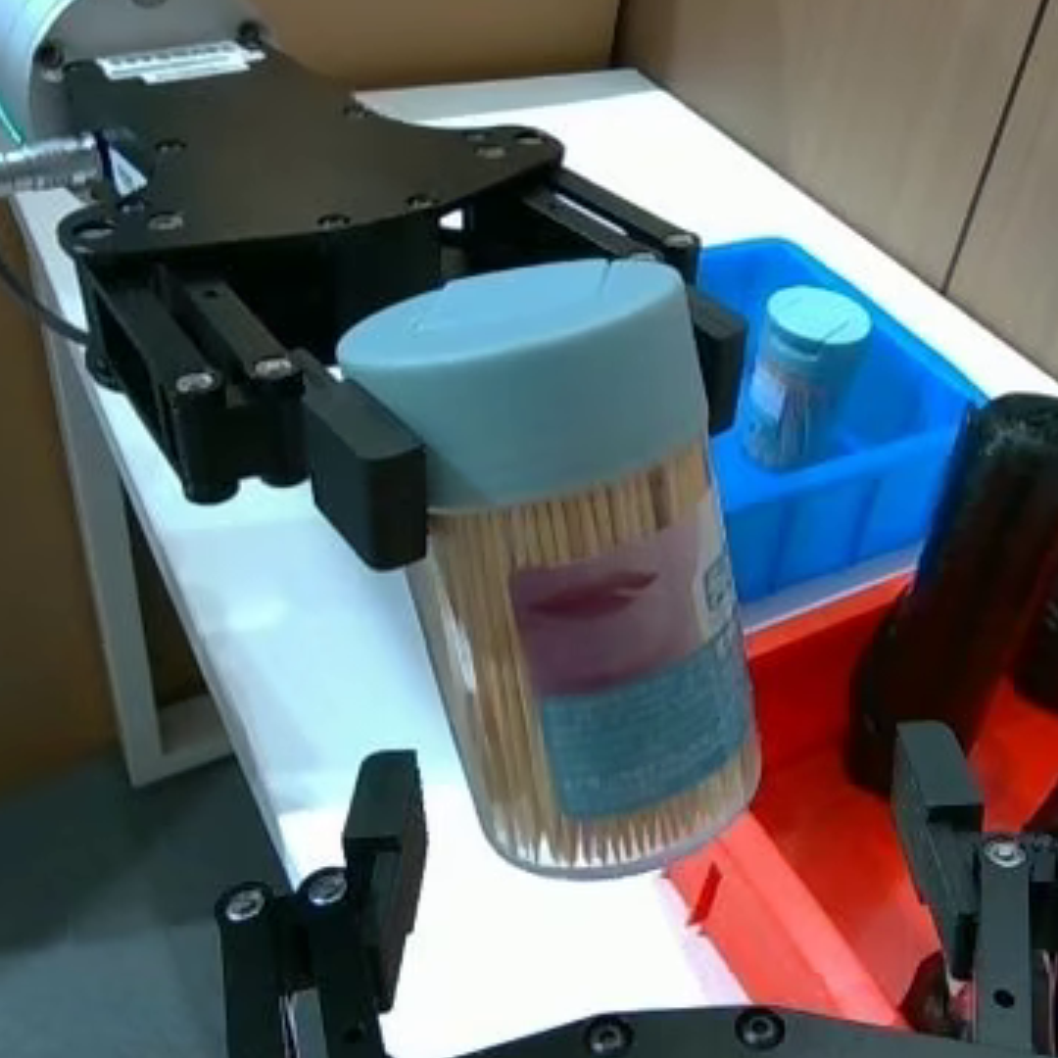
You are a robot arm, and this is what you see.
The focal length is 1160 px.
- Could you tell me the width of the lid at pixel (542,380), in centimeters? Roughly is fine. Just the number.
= 4
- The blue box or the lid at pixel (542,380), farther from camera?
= blue box
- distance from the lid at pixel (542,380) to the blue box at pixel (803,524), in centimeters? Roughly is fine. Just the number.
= 35
